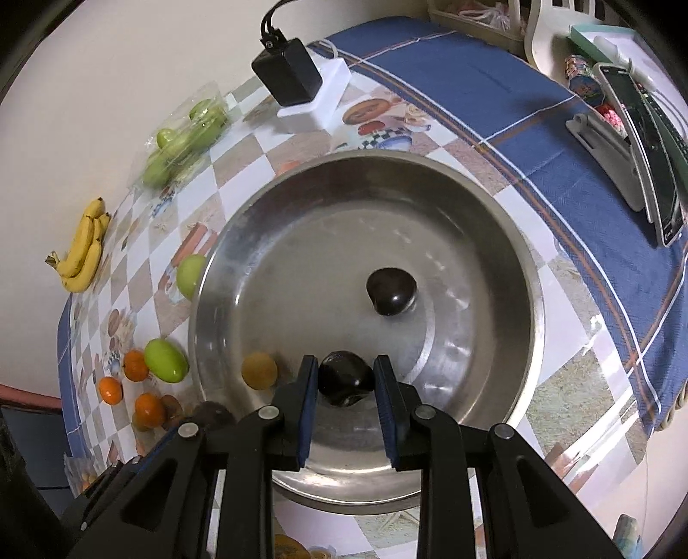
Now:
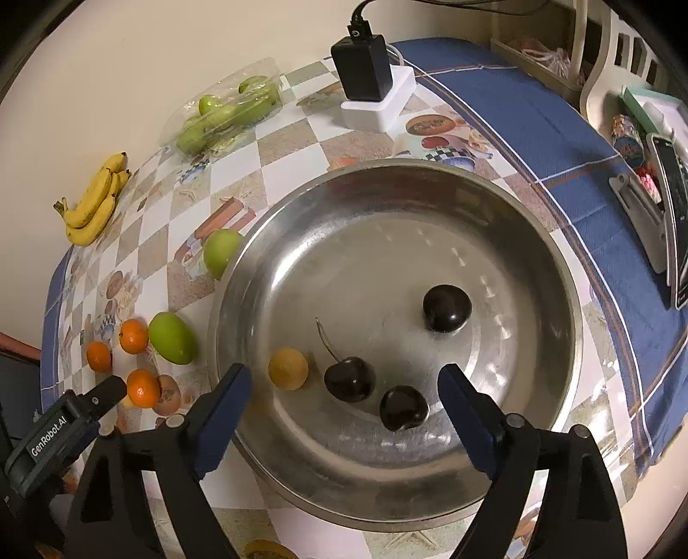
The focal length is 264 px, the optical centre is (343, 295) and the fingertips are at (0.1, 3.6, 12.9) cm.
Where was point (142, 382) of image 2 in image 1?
[148, 404]
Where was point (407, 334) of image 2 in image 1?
[360, 322]
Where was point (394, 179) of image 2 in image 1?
[327, 175]
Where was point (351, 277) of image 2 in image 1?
[303, 277]
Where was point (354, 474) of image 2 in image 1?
[334, 461]
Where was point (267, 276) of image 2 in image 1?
[230, 291]
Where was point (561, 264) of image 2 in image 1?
[506, 223]
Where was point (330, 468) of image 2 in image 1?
[312, 458]
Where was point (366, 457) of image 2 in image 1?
[343, 444]
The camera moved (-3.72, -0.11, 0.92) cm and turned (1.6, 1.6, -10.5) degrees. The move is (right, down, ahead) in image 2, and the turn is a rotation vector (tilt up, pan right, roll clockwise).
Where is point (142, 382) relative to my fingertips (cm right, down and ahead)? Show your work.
Same point in image 1: (148, 404)
Lens distortion: too large to triangulate
Depth ~ 17.4 cm
Right of the camera ~ -17.7 cm
Down from the camera ~ 7.7 cm
From the fingertips = (right, down, depth) - fingertips = (-17.7, 7.7, 17.4) - (0.1, 3.6, 12.9) = (-17.8, 4.1, 4.5) cm
Is that point where the fingertips would close? no
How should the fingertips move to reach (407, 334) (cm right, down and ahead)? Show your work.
Same point in image 1: (360, 322)
Lens distortion: small
Corrected for the turn = (360, 322) rotated by (-1.6, -1.6, 10.5) degrees = (347, 331)
Disparity in x = 347 - 407 = -60 px
Pixels from centre = 347 - 343 = 4 px
Depth = (focal length * move right - pixels from centre * move ahead) / disparity = (264 * (-3.72) - 4 * 0.92) / (-60) = (-982.08 - 3.68) / (-60) = -985.76 / (-60) = 16.4 cm
Right of the camera = (x - centre x) * depth / focal length = (407 - 343) * 16.4 / 264 = 4.0 cm
Down from the camera = (y - centre y) * depth / focal length = (334 - 295) * 16.4 / 264 = 2.4 cm
From the fingertips = (right, down, depth) - fingertips = (4.0, 2.4, 16.4) - (0.1, 3.6, 12.9) = (3.9, -1.2, 3.5) cm
Is that point where the fingertips would close? no
